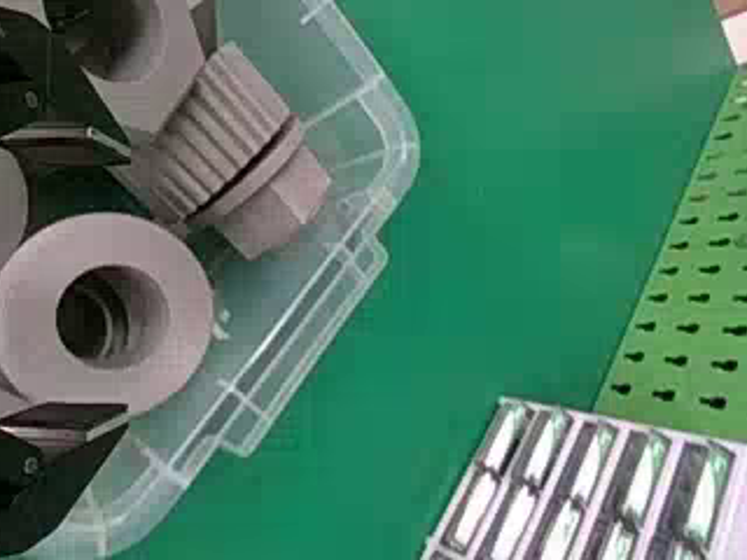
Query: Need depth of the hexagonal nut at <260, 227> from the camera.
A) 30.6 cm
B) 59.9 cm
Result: A)
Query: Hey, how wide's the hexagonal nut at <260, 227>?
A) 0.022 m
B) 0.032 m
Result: B)
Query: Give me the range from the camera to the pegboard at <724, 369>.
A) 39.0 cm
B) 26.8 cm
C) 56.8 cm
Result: C)
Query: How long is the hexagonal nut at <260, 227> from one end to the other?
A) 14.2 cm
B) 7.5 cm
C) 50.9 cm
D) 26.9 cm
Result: B)
